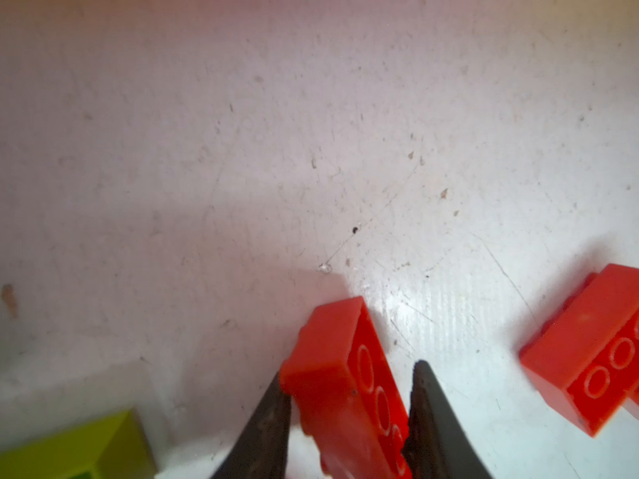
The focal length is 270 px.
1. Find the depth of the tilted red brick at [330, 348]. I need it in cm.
7.7 cm
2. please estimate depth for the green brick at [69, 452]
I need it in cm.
7.9 cm
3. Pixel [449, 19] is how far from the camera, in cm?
9.6 cm
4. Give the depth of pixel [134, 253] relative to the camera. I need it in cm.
8.8 cm
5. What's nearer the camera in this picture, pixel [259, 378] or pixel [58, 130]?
pixel [58, 130]
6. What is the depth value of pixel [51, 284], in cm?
8.5 cm
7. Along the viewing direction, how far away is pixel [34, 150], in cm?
8.0 cm
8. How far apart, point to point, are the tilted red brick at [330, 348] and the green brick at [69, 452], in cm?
7.8 cm
